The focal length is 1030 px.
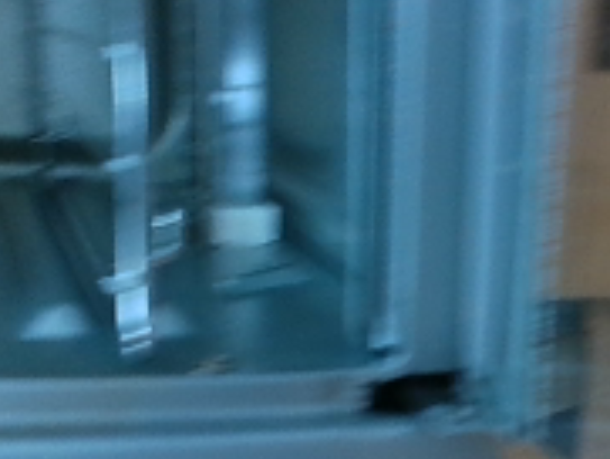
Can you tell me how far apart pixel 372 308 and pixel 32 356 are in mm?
62

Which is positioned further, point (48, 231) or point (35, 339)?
point (48, 231)

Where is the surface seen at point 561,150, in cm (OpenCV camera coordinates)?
(4.7, -1.5, 18.7)

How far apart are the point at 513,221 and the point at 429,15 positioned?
3.9cm

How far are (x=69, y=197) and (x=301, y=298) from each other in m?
0.131

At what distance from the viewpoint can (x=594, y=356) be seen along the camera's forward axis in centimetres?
27.8

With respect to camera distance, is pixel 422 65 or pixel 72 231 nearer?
pixel 422 65

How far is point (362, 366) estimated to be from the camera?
19.0 cm

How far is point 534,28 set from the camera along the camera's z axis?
16.9cm

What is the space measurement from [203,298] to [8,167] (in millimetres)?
178

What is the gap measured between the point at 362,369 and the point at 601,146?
0.200 ft

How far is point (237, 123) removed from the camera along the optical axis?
29.2 cm

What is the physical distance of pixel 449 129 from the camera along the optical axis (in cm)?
18.3

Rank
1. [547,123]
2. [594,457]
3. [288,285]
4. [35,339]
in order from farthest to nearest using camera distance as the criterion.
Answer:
[594,457], [288,285], [35,339], [547,123]

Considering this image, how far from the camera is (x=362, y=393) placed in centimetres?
18.8

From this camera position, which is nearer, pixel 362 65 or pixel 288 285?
pixel 362 65

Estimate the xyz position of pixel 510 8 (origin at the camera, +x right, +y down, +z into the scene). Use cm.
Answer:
(3.5, -3.7, 17.2)

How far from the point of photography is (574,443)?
292mm

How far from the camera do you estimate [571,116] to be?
0.611 ft

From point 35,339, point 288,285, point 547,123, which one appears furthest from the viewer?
point 288,285

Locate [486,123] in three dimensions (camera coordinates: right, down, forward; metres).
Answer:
(0.032, -0.019, 0.180)

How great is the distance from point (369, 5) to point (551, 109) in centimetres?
3.8

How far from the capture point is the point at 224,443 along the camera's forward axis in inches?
6.98
